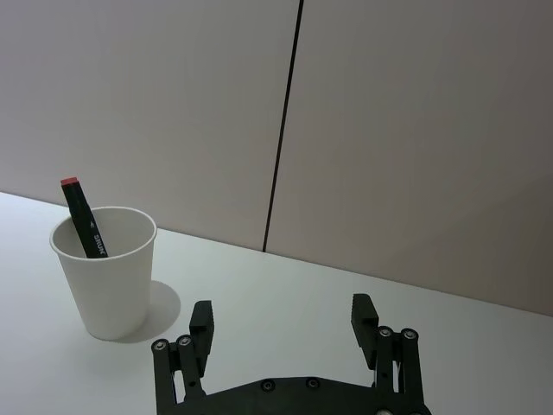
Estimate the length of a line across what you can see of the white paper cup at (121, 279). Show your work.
True span ~ 12.9 cm
Opposite edges: (92, 209), (140, 324)
Apparent span = sqrt((140 - 92)**2 + (324 - 209)**2) = 125 px
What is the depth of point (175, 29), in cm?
38.7
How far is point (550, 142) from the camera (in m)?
0.364
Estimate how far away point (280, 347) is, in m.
0.375
